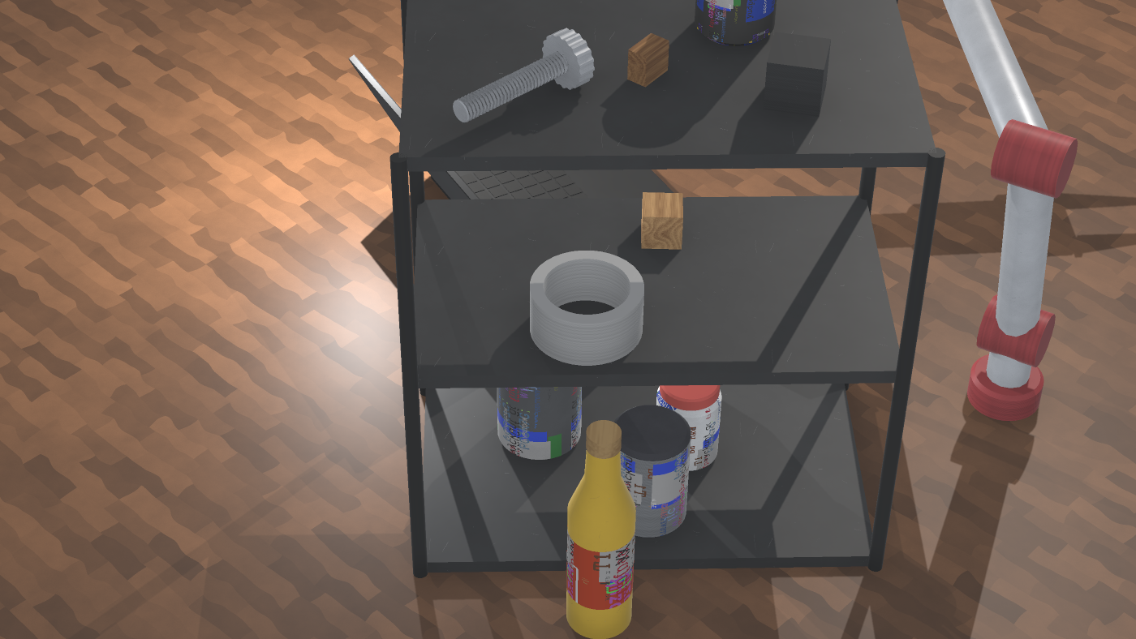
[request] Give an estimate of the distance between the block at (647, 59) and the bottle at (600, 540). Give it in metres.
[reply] 0.42m
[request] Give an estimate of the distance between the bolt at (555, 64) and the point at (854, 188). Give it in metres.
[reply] 0.80m
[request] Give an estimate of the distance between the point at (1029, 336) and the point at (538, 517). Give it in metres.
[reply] 0.51m
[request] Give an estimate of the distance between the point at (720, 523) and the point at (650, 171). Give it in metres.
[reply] 0.56m
